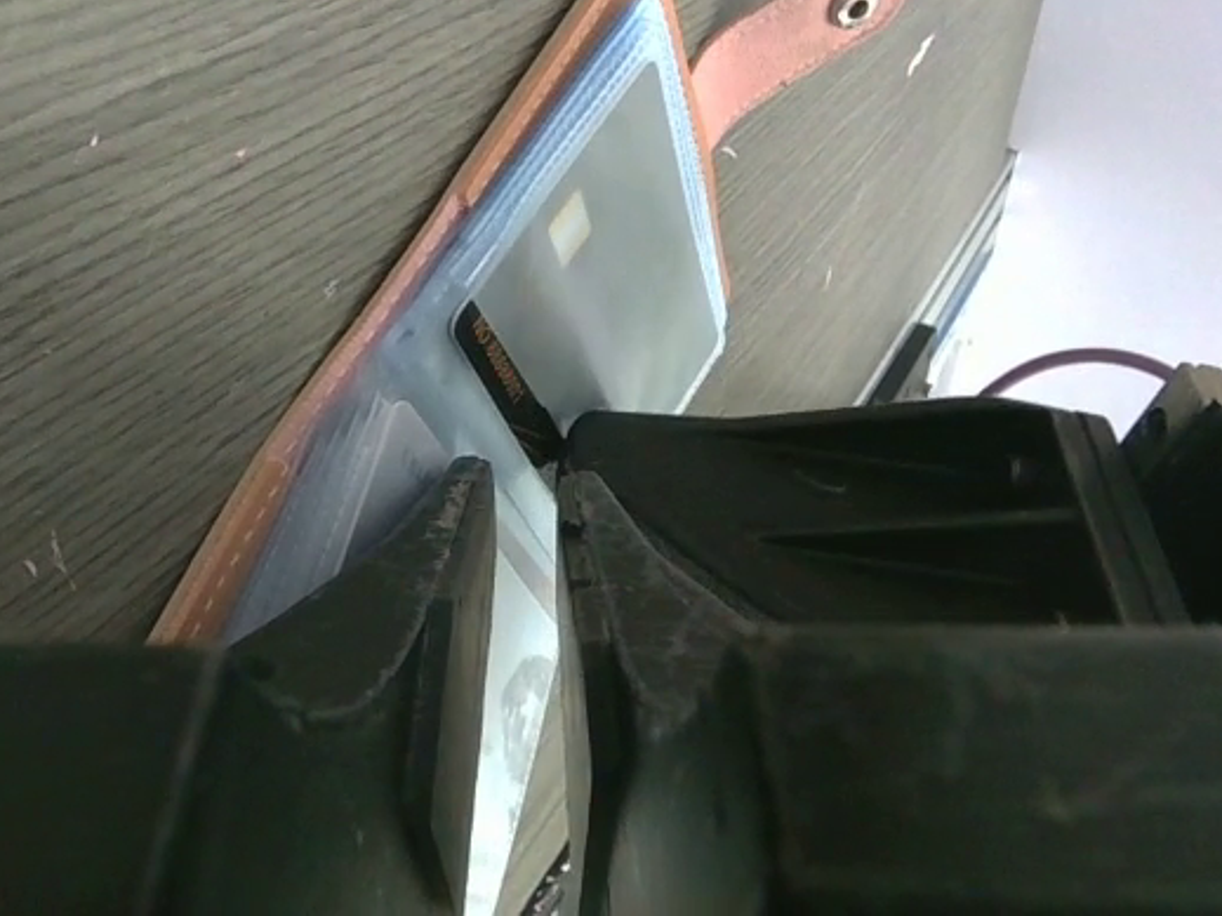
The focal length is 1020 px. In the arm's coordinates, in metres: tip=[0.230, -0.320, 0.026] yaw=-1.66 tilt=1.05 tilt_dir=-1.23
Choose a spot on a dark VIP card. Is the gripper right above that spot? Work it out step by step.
Dark VIP card: at (535, 432)
Going straight down, the gripper lands at: (430, 447)
Error right in the picture ≈ 0.015 m
Error up in the picture ≈ -0.002 m
Picture right, in the arm's axes = (cos(yaw), sin(yaw)) = (cos(-1.66), sin(-1.66)) = (-0.089, -0.996)
Picture up, in the arm's axes = (-sin(yaw), cos(yaw)) = (0.996, -0.089)
Move = error right * picture right + error up * picture up = 0.015 * (-0.089, -0.996) + (-0.002) * (0.996, -0.089) = (-0.003, -0.015) m
Goal = tip + move = (0.230, -0.320) + (-0.003, -0.015) = (0.227, -0.335) m
Length of the move = sqrt((-0.003)^2 + (-0.015)^2) = 0.015 m
Lined up (within 0.02 m)? 0.015 < 0.02, so yes
